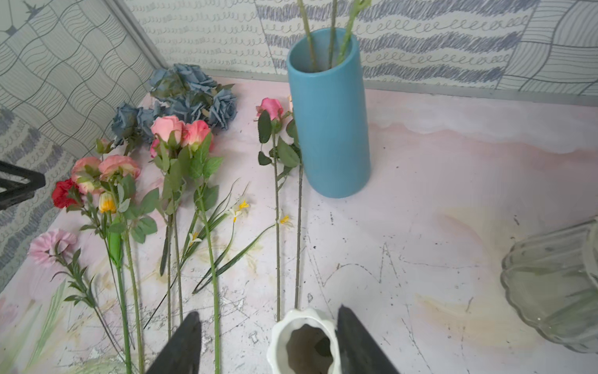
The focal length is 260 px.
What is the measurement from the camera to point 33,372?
0.384 meters

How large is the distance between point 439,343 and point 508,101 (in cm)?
34.9

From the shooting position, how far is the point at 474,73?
46.6 centimetres

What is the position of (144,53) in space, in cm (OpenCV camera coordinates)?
(-44.3, -35.8, 68.7)

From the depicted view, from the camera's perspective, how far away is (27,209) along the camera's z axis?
1.702 feet

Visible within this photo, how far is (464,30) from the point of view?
414 mm

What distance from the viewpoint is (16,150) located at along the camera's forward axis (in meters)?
0.477

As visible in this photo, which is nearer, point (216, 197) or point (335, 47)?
point (335, 47)

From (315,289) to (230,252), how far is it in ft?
0.469

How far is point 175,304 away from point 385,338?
0.298 m

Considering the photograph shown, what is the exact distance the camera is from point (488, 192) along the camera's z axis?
15.28 inches

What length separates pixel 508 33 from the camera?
0.402 metres

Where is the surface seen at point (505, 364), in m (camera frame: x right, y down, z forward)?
(0.207, 0.168, 0.307)

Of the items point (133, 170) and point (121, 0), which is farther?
point (121, 0)

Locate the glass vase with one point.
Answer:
(577, 290)

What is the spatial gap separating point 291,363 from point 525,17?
0.482 m

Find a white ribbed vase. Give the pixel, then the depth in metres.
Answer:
(304,354), 0.196 metres

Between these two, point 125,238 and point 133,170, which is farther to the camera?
point 133,170

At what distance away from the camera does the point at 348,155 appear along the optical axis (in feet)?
1.101
